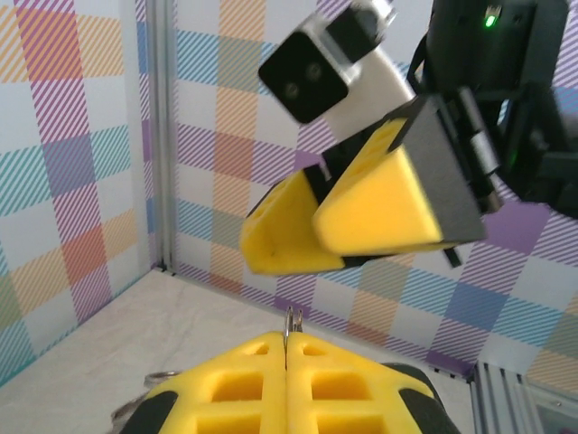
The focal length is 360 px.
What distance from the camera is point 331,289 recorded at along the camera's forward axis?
0.769 metres

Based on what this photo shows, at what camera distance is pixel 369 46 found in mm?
169

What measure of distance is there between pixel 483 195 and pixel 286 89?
112mm

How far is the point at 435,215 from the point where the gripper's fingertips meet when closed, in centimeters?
6.4

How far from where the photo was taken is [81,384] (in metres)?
0.556

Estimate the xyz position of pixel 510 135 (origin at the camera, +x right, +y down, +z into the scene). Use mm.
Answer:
(142, -52, 221)

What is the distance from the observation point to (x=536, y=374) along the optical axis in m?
0.672

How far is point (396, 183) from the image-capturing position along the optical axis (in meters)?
0.114

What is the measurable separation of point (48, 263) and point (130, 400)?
0.260 m

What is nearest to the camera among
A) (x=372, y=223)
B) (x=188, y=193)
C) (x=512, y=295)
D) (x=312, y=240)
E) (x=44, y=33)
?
(x=372, y=223)

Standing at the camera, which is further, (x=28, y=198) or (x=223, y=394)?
(x=28, y=198)

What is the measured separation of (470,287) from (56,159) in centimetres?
74.5

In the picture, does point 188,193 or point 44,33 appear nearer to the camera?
point 44,33

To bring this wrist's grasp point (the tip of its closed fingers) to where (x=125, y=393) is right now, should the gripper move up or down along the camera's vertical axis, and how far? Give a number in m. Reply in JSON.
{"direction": "down", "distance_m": 0.241}

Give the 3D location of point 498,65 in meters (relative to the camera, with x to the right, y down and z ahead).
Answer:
(0.121, -0.086, 0.198)

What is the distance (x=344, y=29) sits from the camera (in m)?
0.168

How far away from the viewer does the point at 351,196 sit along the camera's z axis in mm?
116

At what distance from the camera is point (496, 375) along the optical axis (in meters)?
0.676

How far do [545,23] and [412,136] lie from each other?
0.482 ft

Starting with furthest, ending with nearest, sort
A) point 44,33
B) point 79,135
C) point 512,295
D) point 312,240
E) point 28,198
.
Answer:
point 512,295 → point 79,135 → point 28,198 → point 44,33 → point 312,240

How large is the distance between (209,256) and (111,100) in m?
0.401

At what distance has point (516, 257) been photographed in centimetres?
60.7

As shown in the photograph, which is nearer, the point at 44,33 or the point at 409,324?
the point at 44,33

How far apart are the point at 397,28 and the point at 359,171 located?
1.699 ft

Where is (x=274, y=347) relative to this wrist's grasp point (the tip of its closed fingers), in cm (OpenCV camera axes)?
(-0.3, -0.6, -1.2)

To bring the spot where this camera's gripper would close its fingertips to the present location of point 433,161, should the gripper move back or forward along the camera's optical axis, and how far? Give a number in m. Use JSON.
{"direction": "forward", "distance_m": 0.031}

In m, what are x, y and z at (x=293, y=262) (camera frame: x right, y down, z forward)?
(0.005, 0.020, 0.163)
